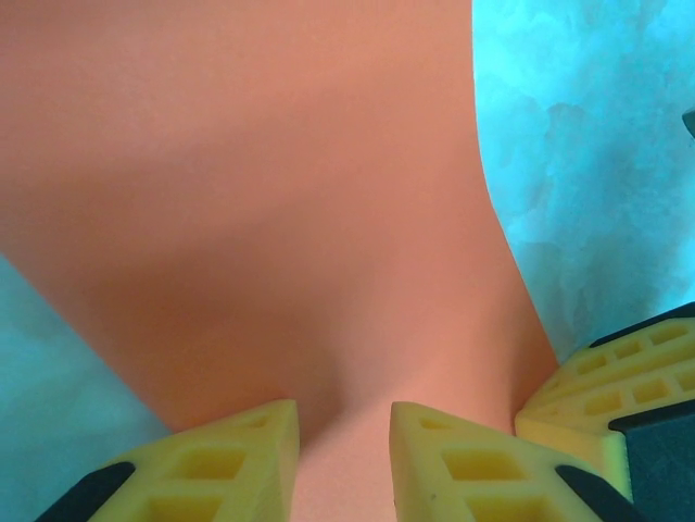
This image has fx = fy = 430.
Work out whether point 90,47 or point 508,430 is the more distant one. Point 508,430.
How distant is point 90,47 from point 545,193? 0.123 m.
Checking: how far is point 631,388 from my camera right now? 0.109 m.
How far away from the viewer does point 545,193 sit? 0.132 m.
